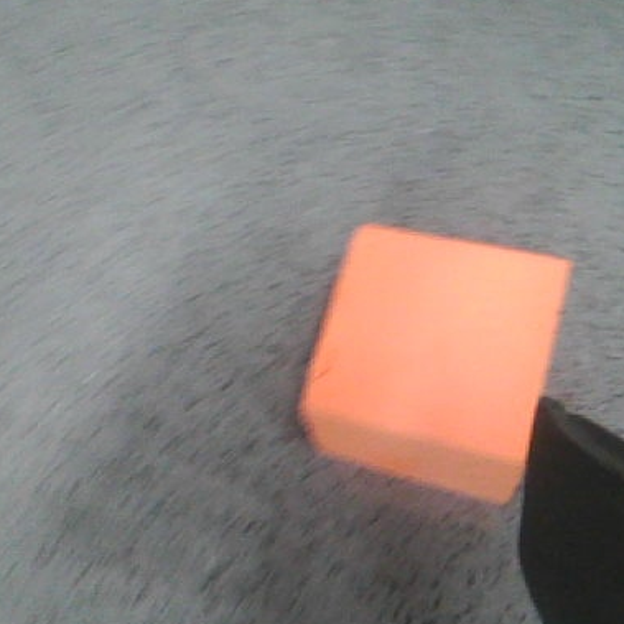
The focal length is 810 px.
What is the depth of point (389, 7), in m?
0.356
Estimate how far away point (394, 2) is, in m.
0.357
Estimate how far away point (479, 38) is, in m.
0.339
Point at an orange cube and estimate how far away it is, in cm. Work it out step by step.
Location: (430, 364)
Endpoints: (321, 329), (543, 384)
Apparent size = √((543 - 321)² + (384 - 329)²) = 229 px
Actual size ≈ 6.2 cm
Distance from the camera = focal length × actual size / apparent size = 810 × 6.2 / 229 = 21.9 cm
